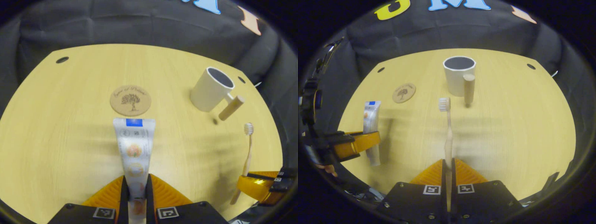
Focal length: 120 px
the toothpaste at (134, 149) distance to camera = 3.7 inches
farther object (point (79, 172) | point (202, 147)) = point (202, 147)
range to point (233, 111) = 9.6 inches
